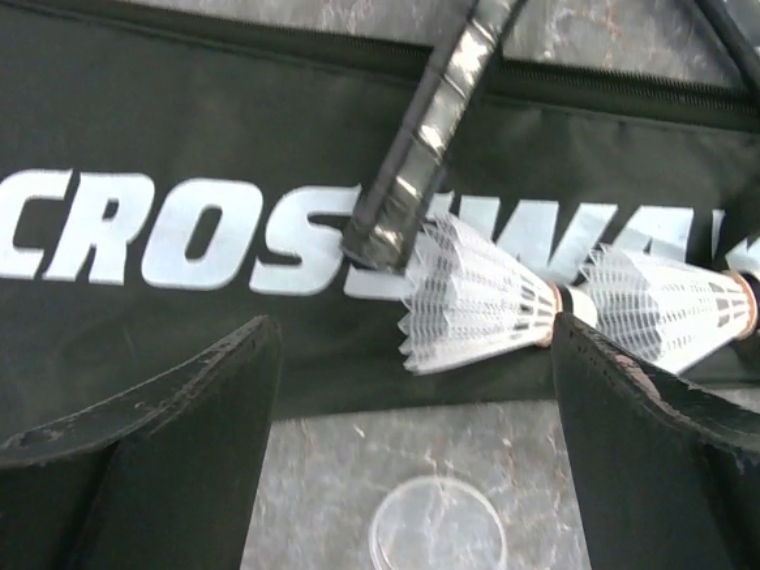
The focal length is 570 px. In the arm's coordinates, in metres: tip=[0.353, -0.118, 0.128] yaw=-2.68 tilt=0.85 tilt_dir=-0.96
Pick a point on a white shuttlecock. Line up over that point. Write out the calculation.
White shuttlecock: at (668, 308)
Where the gripper would land: (447, 297)
Offset right in the image ≈ 0.080 m
Offset up in the image ≈ -0.002 m
Image right, in the arm's axes = (cos(yaw), sin(yaw)) = (cos(-2.68), sin(-2.68)) = (-0.895, -0.445)
Image up, in the arm's axes = (-sin(yaw), cos(yaw)) = (0.445, -0.895)
Move = offset right · image right + offset up · image up = 0.080 · (-0.895, -0.445) + (-0.002) · (0.445, -0.895) = (-0.072, -0.034) m
Goal = tip + move = (0.353, -0.118) + (-0.072, -0.034) = (0.281, -0.152) m
Distance to move = √((-0.072)² + (-0.034)²) = 0.080 m
Already lined up (within 0.02 m)? 0.080 ≥ 0.02, so no
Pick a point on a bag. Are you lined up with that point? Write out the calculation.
Bag: at (123, 151)
Where the gripper would land: (447, 297)
Offset right in the image ≈ -0.149 m
Offset up in the image ≈ 0.063 m
Image right, in the arm's axes = (cos(yaw), sin(yaw)) = (cos(-2.68), sin(-2.68)) = (-0.895, -0.445)
Image up, in the arm's axes = (-sin(yaw), cos(yaw)) = (0.445, -0.895)
Move = offset right · image right + offset up · image up = -0.149 · (-0.895, -0.445) + 0.063 · (0.445, -0.895) = (0.161, 0.010) m
Goal = tip + move = (0.353, -0.118) + (0.161, 0.010) = (0.514, -0.108) m
Distance to move = √(0.161² + 0.010²) = 0.161 m
Lined up (within 0.02 m)? 0.161 ≥ 0.02, so no
